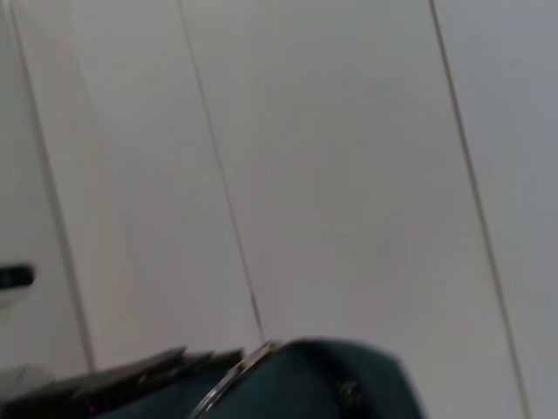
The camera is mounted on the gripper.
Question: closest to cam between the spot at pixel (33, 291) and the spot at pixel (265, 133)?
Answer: The spot at pixel (265, 133) is nearer.

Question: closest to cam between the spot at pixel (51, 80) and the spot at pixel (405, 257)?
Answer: The spot at pixel (405, 257) is nearer.

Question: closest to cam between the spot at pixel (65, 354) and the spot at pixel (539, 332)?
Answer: The spot at pixel (539, 332) is nearer.

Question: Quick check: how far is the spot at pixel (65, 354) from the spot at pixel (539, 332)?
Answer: About 117.0 centimeters, straight-line.

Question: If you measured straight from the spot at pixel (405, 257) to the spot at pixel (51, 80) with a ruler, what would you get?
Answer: Approximately 98.2 centimeters.

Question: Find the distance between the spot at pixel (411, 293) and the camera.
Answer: Somewhere near 52.7 centimeters.

